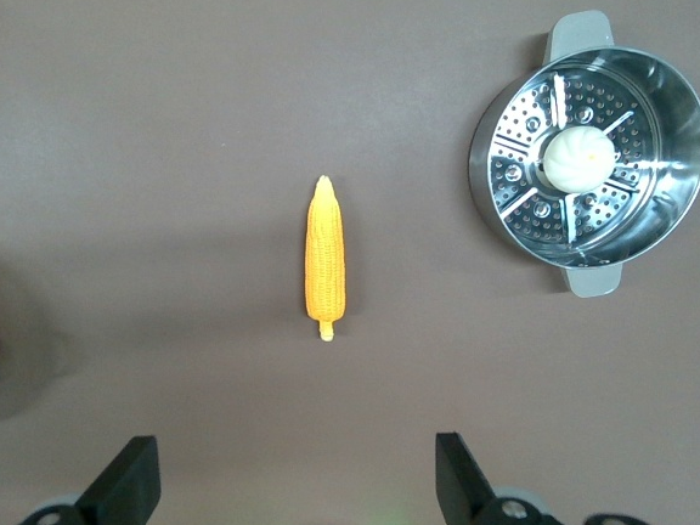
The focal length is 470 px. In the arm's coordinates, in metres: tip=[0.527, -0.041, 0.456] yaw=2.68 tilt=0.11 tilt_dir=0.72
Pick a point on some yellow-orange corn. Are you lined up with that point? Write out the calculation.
Yellow-orange corn: pixel (327, 263)
Where the gripper would land: (331, 247)
Gap right in the picture ~ -0.005 m
Gap up in the picture ~ -0.019 m
Picture right, in the arm's axes = (cos(yaw), sin(yaw)) = (cos(2.68), sin(2.68)) = (-0.895, 0.445)
Picture up, in the arm's axes = (-sin(yaw), cos(yaw)) = (-0.445, -0.895)
Move = gap right * picture right + gap up * picture up = -0.005 * (-0.895, 0.445) + (-0.019) * (-0.445, -0.895) = (0.013, 0.015) m
Goal = tip + move = (0.527, -0.041) + (0.013, 0.015) = (0.540, -0.026) m
Length of the move = sqrt(0.013**2 + 0.015**2) = 0.01985 m
Lined up (within 0.02 m)? 0.01985 < 0.02, so yes
